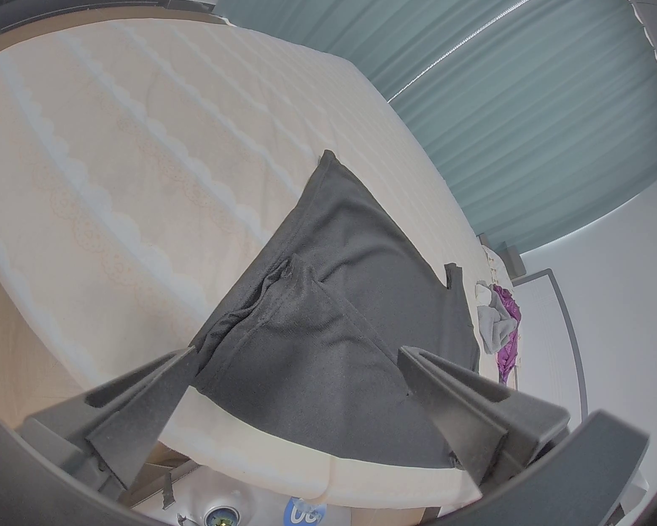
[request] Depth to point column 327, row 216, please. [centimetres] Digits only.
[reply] 24
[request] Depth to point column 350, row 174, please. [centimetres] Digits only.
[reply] 29
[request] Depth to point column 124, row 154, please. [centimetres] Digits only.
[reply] 11
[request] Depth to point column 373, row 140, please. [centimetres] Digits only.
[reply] 49
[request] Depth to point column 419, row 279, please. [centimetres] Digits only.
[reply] 37
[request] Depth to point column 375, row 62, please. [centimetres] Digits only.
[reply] 108
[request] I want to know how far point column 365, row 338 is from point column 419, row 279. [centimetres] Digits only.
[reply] 20
